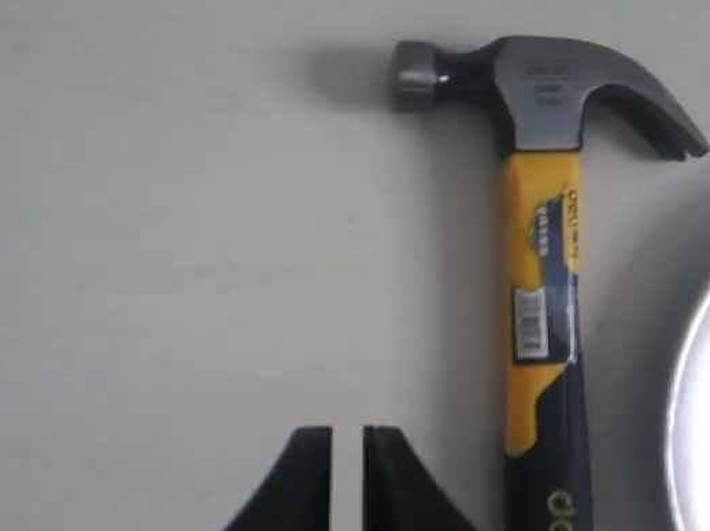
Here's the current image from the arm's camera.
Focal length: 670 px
Question: gripper has to go right for the hammer seen at 543,273? Answer yes or no.
Answer: yes

